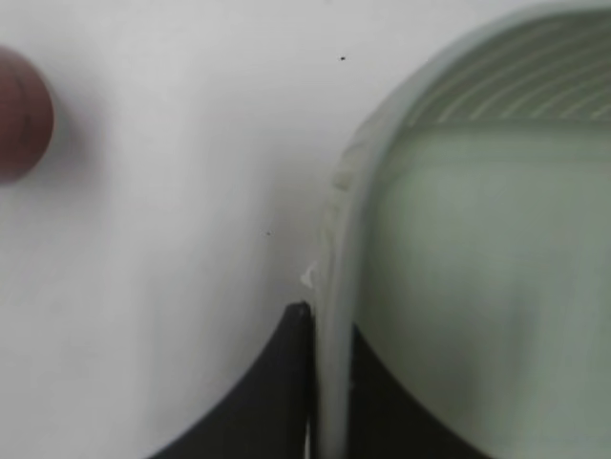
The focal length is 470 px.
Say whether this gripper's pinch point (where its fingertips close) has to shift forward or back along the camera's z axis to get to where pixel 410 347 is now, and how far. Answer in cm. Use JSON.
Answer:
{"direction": "forward", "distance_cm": 5.7}

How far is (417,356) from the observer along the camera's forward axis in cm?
17.8

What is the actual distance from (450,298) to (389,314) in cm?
2.4

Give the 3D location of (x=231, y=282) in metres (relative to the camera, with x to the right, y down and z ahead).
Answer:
(-0.032, 0.029, 0.201)

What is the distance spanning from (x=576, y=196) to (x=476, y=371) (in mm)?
77

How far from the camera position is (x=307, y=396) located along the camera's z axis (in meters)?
0.10

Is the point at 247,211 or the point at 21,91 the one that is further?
the point at 247,211

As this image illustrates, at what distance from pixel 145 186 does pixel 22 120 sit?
0.05 metres

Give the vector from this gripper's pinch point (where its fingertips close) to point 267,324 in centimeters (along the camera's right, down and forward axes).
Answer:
(-1.9, 1.3, 8.6)

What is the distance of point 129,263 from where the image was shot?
0.634 feet

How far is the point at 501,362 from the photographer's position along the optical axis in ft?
0.60

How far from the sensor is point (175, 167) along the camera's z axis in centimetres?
18.9

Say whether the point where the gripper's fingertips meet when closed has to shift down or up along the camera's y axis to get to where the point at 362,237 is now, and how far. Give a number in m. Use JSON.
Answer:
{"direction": "up", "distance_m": 0.027}

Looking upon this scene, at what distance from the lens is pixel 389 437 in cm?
6.6

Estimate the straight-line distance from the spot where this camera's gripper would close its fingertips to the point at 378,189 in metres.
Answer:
0.07

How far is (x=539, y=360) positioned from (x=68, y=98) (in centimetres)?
20.6

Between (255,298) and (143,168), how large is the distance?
7.1 cm

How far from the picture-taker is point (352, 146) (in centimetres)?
19.5

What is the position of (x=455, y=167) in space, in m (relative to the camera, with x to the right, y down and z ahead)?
(0.056, -0.017, 0.175)

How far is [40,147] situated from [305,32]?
10.9 cm

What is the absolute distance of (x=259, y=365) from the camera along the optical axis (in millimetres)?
88

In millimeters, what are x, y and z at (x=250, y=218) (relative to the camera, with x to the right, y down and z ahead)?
(-23, 2, 197)

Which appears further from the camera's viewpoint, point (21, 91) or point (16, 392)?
point (16, 392)

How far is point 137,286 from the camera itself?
0.20 metres

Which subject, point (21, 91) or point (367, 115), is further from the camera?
point (367, 115)
